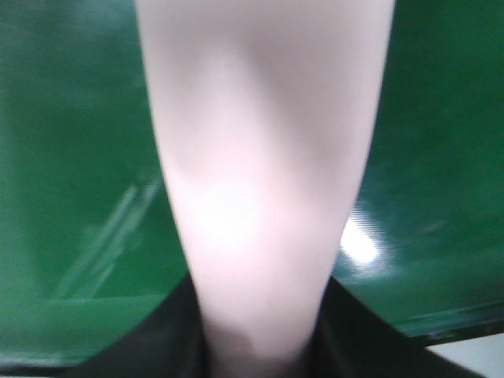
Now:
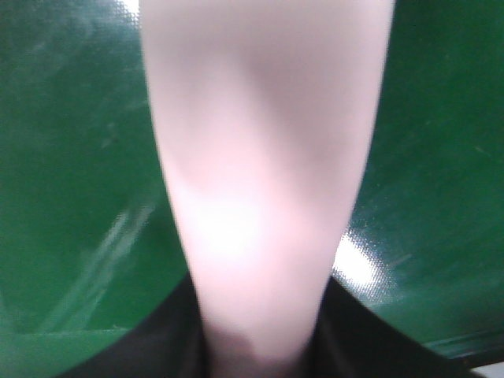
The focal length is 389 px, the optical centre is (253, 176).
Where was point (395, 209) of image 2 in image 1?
[433, 175]
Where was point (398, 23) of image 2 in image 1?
out of view
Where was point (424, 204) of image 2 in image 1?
[462, 170]
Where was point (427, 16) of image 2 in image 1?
out of view
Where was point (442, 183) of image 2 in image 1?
[482, 150]
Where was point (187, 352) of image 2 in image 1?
on the gripper
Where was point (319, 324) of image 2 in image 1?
on the gripper
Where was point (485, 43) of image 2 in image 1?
out of view
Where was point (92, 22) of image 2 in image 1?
out of view
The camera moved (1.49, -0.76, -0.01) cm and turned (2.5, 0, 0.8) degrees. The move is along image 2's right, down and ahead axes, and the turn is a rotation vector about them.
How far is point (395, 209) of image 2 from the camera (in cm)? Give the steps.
Match in image 1: (433, 175)
Lens distortion: small
With the camera's turn undone = (433, 175) rotated by (-2.5, 0, -0.8) degrees = (433, 189)
Disparity in x = 433 - 395 = 38 px
Pixels from centre = 433 - 253 = 180 px
Depth = (focal length * move right - pixels from centre * move ahead) / disparity = (389 * 1.49 - 180 * (-0.01)) / 38 = (579.61 - (-1.8)) / 38 = 581.41 / 38 = 15.3 cm
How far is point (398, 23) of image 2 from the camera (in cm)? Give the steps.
Match in image 1: out of view, so can't triangulate
Depth ~ 12.6 cm
